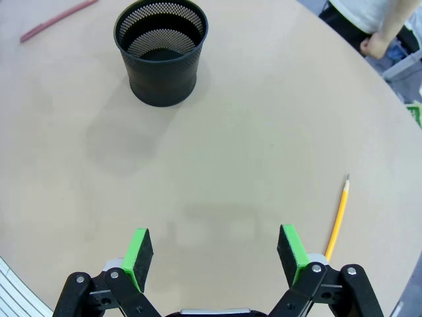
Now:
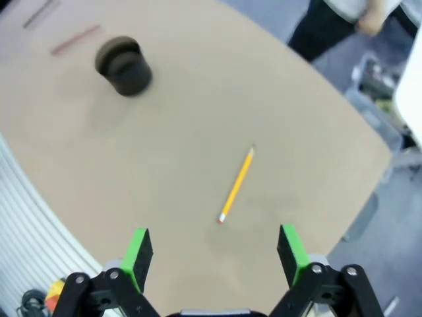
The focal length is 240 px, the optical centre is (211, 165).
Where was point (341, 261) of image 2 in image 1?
hidden
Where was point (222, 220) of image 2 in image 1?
hidden
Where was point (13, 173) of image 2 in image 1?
out of view
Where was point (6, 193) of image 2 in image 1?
out of view
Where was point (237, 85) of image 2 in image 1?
[317, 95]
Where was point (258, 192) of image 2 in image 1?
[353, 237]
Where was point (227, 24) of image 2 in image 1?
[285, 15]
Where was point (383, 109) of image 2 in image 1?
hidden
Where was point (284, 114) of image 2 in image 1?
[368, 134]
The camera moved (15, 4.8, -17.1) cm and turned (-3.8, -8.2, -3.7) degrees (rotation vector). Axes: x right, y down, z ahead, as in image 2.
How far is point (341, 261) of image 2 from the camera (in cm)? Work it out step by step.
In image 1: hidden, so can't triangulate
Depth by eye ~ 132.9 cm
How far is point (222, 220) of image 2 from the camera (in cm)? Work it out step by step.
In image 1: hidden, so can't triangulate
Depth by eye ~ 43.0 cm
